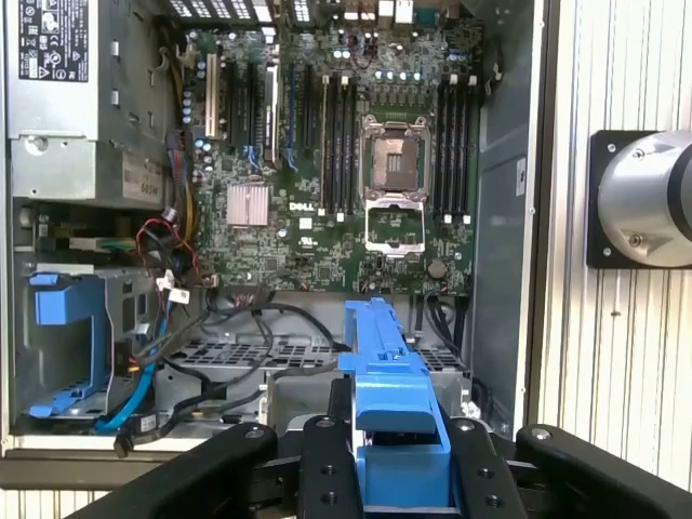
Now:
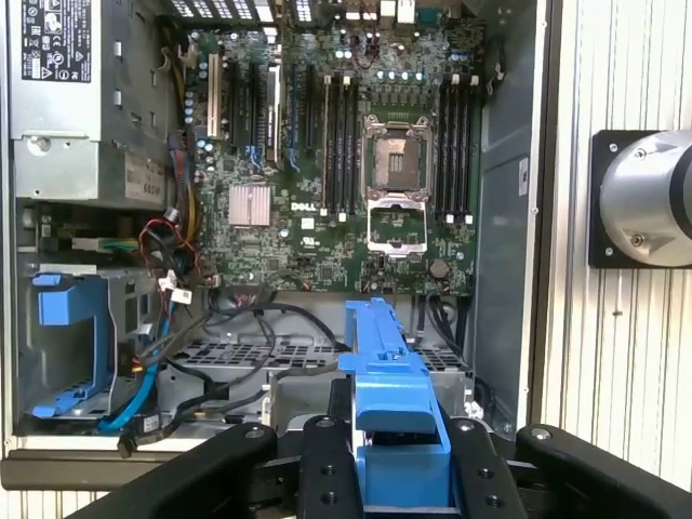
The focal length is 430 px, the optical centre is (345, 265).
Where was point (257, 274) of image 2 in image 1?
[255, 273]
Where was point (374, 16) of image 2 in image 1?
[372, 16]
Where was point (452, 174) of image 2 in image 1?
[450, 174]
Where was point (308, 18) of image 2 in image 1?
[306, 18]
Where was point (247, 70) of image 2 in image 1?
[245, 70]
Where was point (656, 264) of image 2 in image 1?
[655, 264]
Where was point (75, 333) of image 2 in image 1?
[72, 332]
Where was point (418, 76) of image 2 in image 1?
[417, 76]
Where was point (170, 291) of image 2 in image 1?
[168, 291]
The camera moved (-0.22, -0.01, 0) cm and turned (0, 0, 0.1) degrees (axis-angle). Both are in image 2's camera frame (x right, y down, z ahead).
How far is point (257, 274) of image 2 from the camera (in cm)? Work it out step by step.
In image 1: (255, 273)
Lens distortion: small
With the camera's turn undone = (255, 273) rotated by (0, 0, -0.1) degrees = (255, 273)
Shift in x = 255 - 257 = -2 px, too small to triangulate
Depth by eye ≈ 47.5 cm
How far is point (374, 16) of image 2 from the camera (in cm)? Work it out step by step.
In image 1: (372, 16)
Lens distortion: small
With the camera's turn undone = (372, 16) rotated by (0, 0, -0.1) degrees = (372, 16)
Shift in x = 372 - 374 = -2 px, too small to triangulate
Depth by eye ≈ 44.7 cm
